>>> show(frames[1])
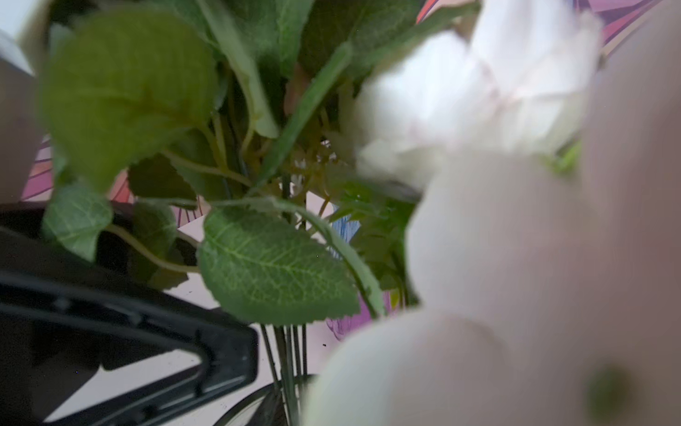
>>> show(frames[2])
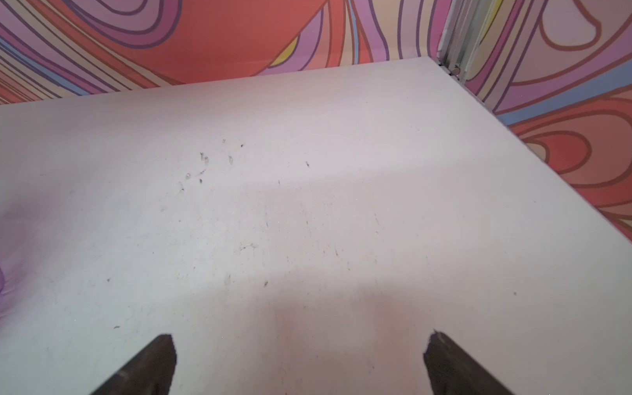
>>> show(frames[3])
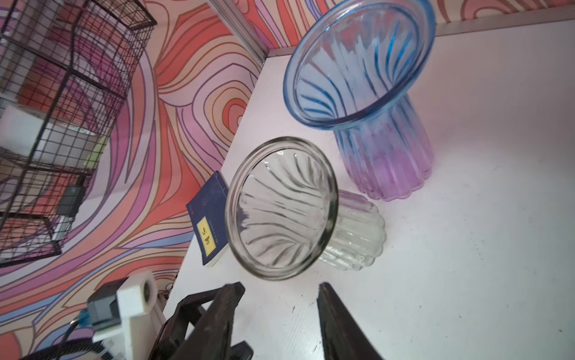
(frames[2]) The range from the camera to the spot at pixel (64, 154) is 0.255 m.
